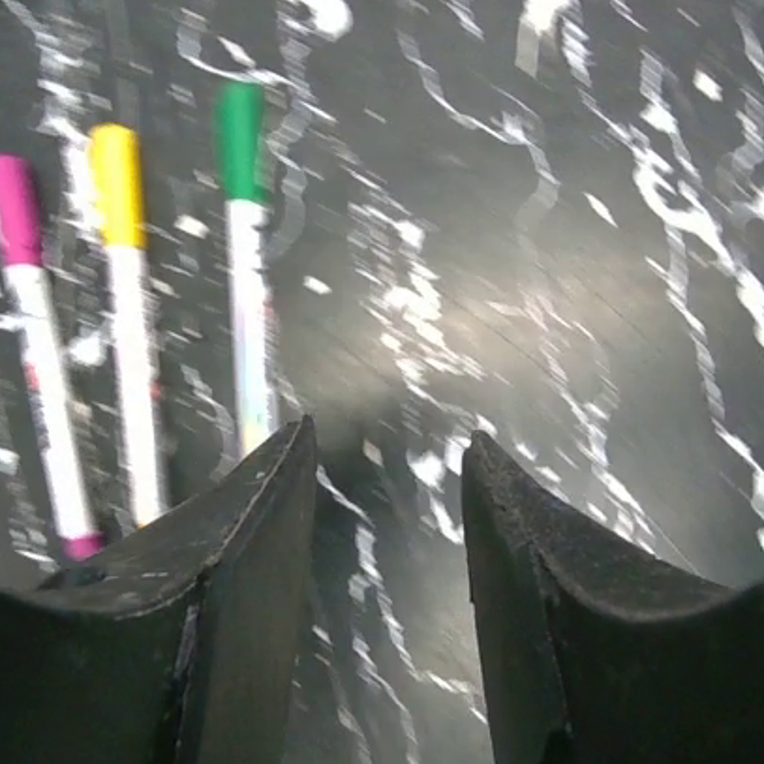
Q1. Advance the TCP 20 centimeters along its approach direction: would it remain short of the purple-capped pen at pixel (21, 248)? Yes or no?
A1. No.

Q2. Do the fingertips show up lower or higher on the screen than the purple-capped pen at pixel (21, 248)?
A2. The fingertips are lower in the photo.

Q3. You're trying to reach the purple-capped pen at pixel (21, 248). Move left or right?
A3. Should be left.

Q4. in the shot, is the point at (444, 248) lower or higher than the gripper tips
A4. In the shot, the point at (444, 248) appears higher than the gripper tips.

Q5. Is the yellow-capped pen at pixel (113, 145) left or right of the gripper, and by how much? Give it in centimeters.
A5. About 9.4 centimeters to the left.

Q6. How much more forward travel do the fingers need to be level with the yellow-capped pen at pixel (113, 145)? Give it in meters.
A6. 0.130 meters.

